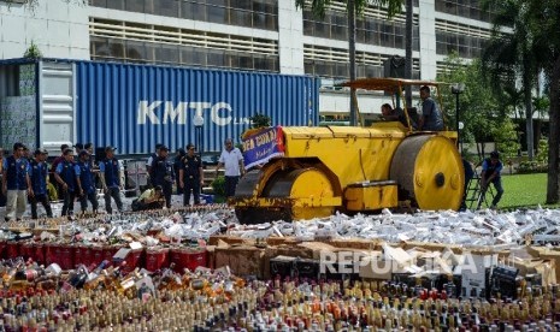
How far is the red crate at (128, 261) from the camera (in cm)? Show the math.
Edge pixels: (112, 260), (143, 260)
Real size: about 34.8 cm
Apparent size = 143 - 112 = 31 px
Focal length: about 830 px
Distance from the camera = focal length * real size / apparent size = 830 * 34.8 / 31 = 931.7 cm
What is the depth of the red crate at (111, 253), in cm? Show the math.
Edge pixels: (118, 246), (109, 262)
Real size: about 20.6 cm
Apparent size = sqrt((118 - 109)^2 + (262 - 246)^2) = 18 px
Distance from the camera = focal length * real size / apparent size = 830 * 20.6 / 18 = 949.9 cm
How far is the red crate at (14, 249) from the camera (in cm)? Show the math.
Edge pixels: (13, 241), (13, 258)
Real size: about 22.2 cm
Apparent size = 258 - 241 = 17 px
Distance from the camera = focal length * real size / apparent size = 830 * 22.2 / 17 = 1083.9 cm
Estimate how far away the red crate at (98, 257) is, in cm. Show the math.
Edge pixels: (97, 246), (97, 265)
Real size: about 21.6 cm
Apparent size = 265 - 246 = 19 px
Distance from the camera = focal length * real size / apparent size = 830 * 21.6 / 19 = 943.6 cm
